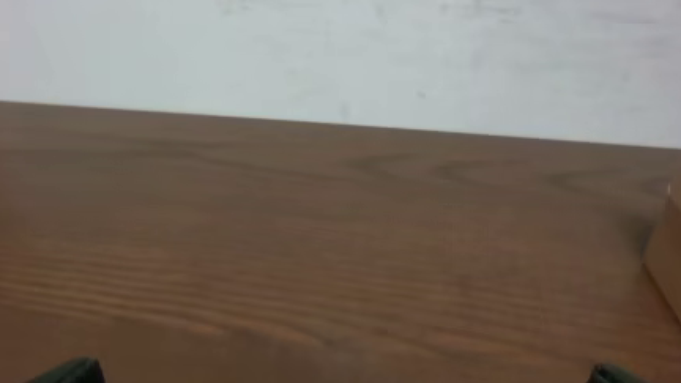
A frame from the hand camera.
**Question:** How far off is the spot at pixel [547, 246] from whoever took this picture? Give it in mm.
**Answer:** about 427mm

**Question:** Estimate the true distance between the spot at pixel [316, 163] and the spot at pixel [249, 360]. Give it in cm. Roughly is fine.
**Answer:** about 27cm

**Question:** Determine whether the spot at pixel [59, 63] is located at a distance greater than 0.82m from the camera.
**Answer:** no

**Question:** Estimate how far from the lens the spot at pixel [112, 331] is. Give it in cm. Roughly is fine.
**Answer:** about 33cm

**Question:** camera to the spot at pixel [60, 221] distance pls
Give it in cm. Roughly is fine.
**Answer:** about 44cm

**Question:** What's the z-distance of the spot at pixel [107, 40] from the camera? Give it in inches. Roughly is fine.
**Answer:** about 24in

